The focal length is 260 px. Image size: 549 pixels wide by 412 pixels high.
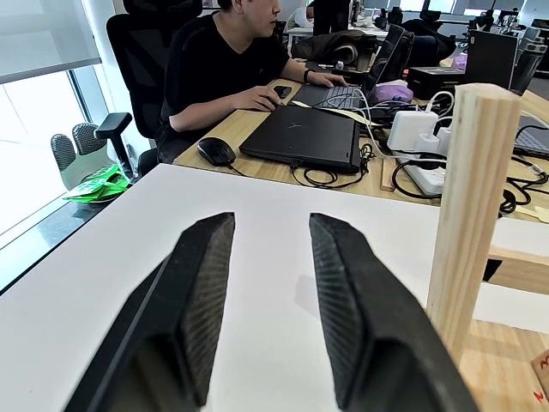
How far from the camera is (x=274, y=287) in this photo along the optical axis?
12.14 inches

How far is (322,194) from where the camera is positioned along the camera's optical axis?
18.31 inches

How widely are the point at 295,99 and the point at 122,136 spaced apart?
28.57 inches

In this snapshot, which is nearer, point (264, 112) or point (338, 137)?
point (338, 137)

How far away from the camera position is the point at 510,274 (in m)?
0.167

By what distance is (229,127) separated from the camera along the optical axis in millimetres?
737

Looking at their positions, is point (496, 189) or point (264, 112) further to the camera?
point (264, 112)

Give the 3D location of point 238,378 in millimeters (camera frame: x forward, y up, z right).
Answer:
(232, -147, -30)

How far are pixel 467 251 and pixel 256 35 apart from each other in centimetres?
103.0

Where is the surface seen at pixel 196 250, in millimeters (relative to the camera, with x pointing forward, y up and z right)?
(69, -10, -20)

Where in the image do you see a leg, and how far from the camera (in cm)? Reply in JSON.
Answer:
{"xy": [467, 215], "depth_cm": 12.2}

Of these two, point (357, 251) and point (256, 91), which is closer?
point (357, 251)

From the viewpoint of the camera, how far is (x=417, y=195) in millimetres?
463

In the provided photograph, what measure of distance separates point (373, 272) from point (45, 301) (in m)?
0.363

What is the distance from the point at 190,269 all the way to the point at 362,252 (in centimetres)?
4.4

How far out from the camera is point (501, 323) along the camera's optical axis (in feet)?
0.899

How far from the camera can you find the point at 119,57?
3.579ft

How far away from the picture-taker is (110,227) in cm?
38.2
